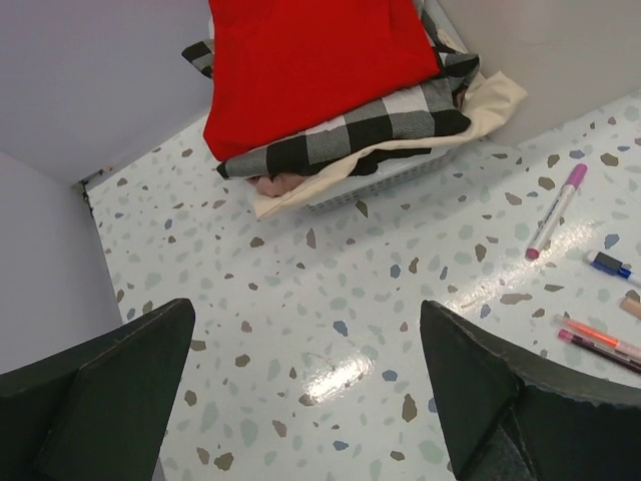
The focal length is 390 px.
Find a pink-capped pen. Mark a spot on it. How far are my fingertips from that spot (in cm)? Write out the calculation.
Where the fingertips would meet: pixel (305, 308), depth: about 14.8 cm
Pink-capped pen: pixel (556, 210), depth: about 41.6 cm
Forward = object depth - fingertip depth = 41.6 - 14.8 = 26.8 cm
Right of the fingertips: about 25.5 cm
Down from the fingertips: about -6.0 cm
Total distance = sqrt(forward^2 + right^2 + down^2) = sqrt(26.8^2 + 25.5^2 + (-6.0)^2) = 37.5 cm
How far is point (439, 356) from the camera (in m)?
0.124
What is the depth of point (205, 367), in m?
0.467
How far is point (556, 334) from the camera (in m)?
0.385
